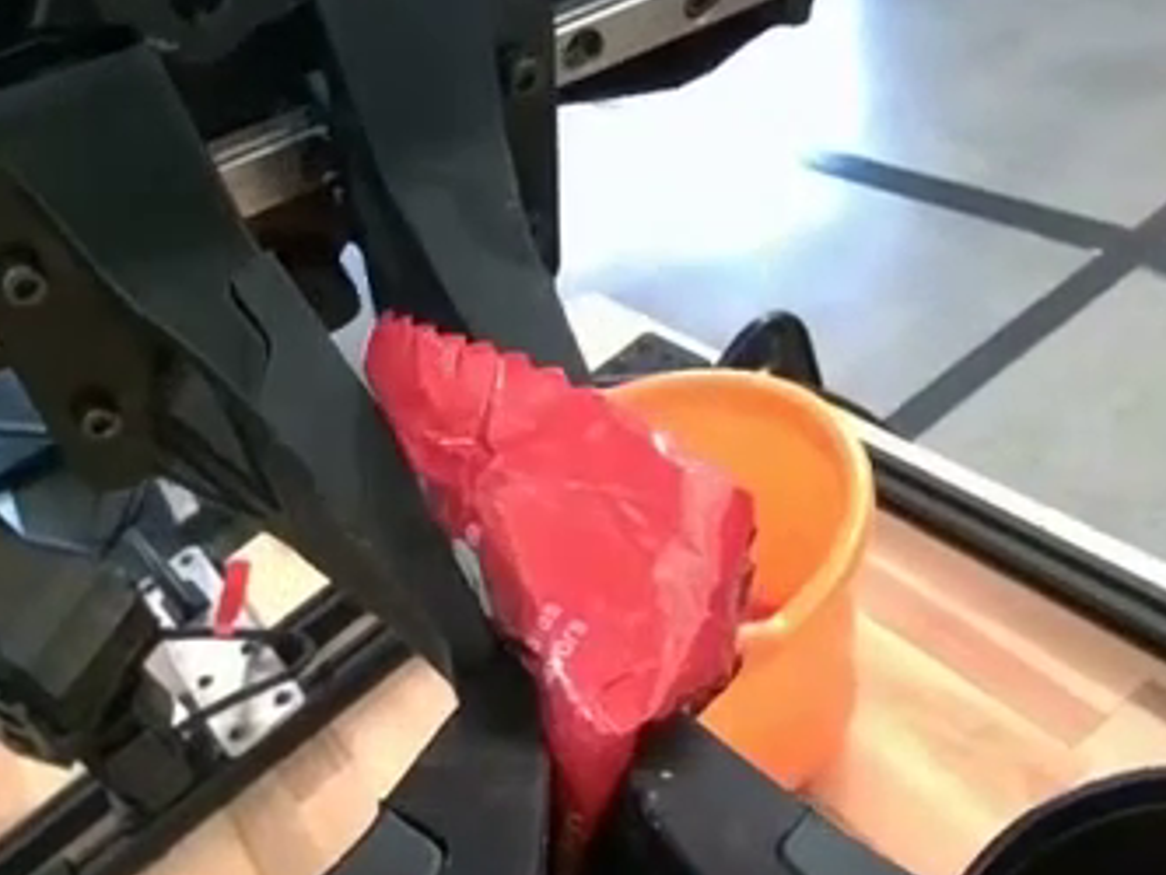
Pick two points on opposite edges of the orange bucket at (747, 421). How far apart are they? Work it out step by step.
Physical span ≈ 16.2 cm
Edges: (726, 374), (832, 762)
Span in the image = √((832 - 726)² + (762 - 374)²) = 402 px
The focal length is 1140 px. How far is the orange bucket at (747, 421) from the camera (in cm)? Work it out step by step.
Depth = focal length × physical span / span in the image = 1140 × 16.2 / 402 = 45.9 cm
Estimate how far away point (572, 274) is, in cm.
253.3
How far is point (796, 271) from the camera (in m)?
2.178
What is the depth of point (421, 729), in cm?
58.6
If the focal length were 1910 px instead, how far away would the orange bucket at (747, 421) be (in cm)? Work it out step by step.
Depth = focal length × physical span / span in the image = 1910 × 16.2 / 402 = 77.0 cm
